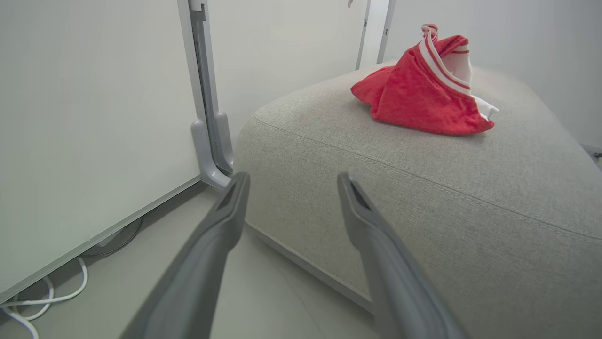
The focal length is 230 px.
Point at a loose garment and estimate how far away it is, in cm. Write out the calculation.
Pixel: (418, 99)
Edge pixels: (401, 56), (468, 134)
Size in pixels = sqrt((468 - 401)^2 + (134 - 56)^2) = 103 px
Physical size ≈ 13.2 cm
Distance = focal length * physical size / size in pixels = 230 * 13.2 / 103 = 29.5 cm
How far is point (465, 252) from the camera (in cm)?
23.8
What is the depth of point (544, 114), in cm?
37.5
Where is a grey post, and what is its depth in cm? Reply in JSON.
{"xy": [209, 127], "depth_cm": 64.9}
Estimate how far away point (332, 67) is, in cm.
113.1
